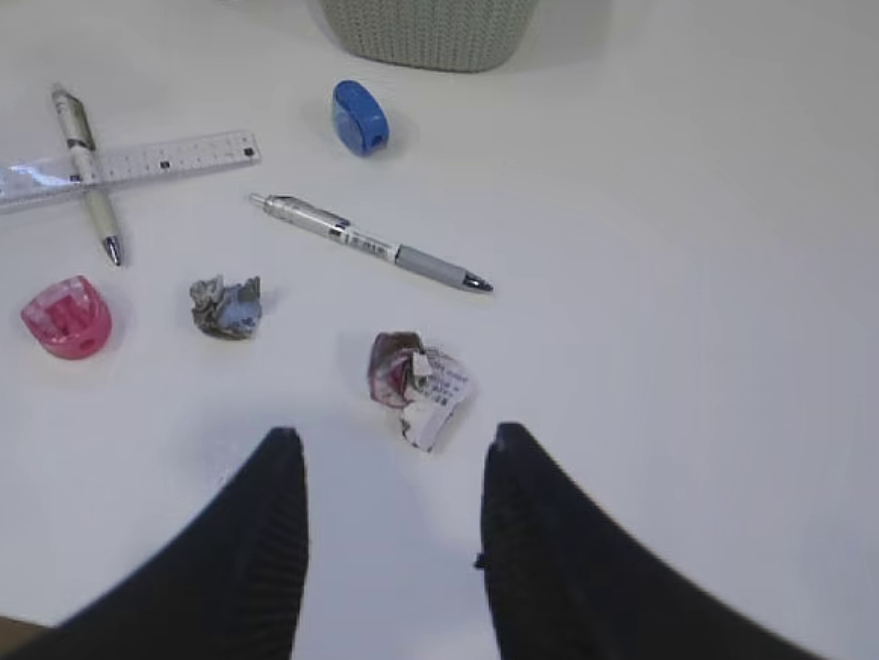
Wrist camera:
To drag the pen at pixel (x=289, y=209) away from the translucent pink plastic sharpener at pixel (x=67, y=318), should I pull it leftward in the picture? Return JSON.

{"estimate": "no"}

Would the translucent pink plastic sharpener at pixel (x=67, y=318) have to shift left in the image to move horizontally toward the pen at pixel (x=289, y=209)? Return JSON.

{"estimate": "no"}

If you cropped rows off the top of the photo one at a time, which of the translucent pink plastic sharpener at pixel (x=67, y=318) or the pen at pixel (x=289, y=209) would disappear first? Return JSON.

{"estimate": "the pen"}

